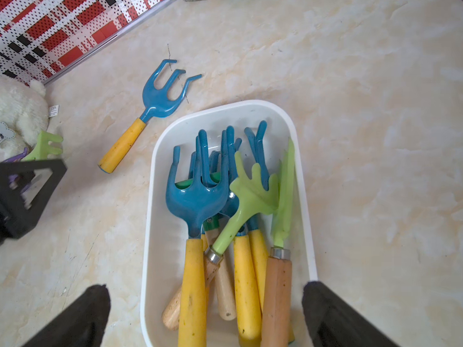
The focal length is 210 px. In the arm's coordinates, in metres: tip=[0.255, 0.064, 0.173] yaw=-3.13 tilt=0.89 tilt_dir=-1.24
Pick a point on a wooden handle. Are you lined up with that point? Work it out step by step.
Wooden handle: pixel (277, 293)
Spot straight below the gripper: (253, 282)
Offset right in the image ≈ 0.023 m
Offset up in the image ≈ -0.007 m
Image right, in the arm's axes = (cos(yaw), sin(yaw)) = (cos(-3.13), sin(-3.13)) = (-1.000, -0.012)
Image up, in the arm's axes = (-sin(yaw), cos(yaw)) = (0.012, -1.000)
Move = offset right × image right + offset up × image up = 0.023 × (-1.000, -0.012) + (-0.007) × (0.012, -1.000) = (-0.023, 0.007) m
Target = tip + move = (0.255, 0.064) + (-0.023, 0.007) = (0.232, 0.071) m
Length of the move = √((-0.023)² + 0.007²) = 0.024 m
Lined up (within 0.02 m)? 0.024 ≥ 0.02, so no
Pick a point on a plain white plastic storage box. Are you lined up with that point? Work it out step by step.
Plain white plastic storage box: pixel (244, 114)
Spot straight below the gripper: (253, 282)
Offset right in the image ≈ 0.007 m, after correcting for the viewing angle (in raw pixels, the point is left of the landing spot)
Offset up in the image ≈ 0.167 m
Image right, in the arm's axes = (cos(yaw), sin(yaw)) = (cos(-3.13), sin(-3.13)) = (-1.000, -0.012)
Image up, in the arm's axes = (-sin(yaw), cos(yaw)) = (0.012, -1.000)
Move = offset right × image right + offset up × image up = 0.007 × (-1.000, -0.012) + 0.167 × (0.012, -1.000) = (-0.005, -0.167) m
Target = tip + move = (0.255, 0.064) + (-0.005, -0.167) = (0.250, -0.103) m
Length of the move = √((-0.005)² + (-0.167)²) = 0.167 m
Lined up (within 0.02 m)? 0.167 ≥ 0.02, so no
